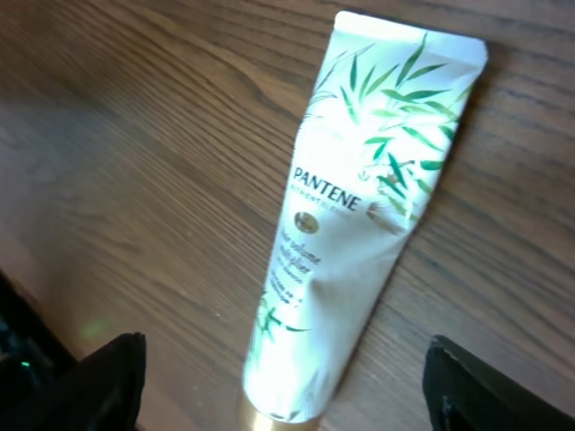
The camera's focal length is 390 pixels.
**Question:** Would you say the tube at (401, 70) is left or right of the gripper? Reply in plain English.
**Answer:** In this image, the tube at (401, 70) sits on the gripper's right.

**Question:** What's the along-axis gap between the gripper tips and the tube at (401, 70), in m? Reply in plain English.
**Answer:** Along the gripper's pointing direction, the tube at (401, 70) lies ahead of the fingertips by 0.074 metres.

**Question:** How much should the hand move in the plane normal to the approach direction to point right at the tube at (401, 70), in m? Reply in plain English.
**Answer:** The sideways and vertical offset from the gripper's axis to the tube at (401, 70) is 0.042 metres to the right and 0.061 metres up.

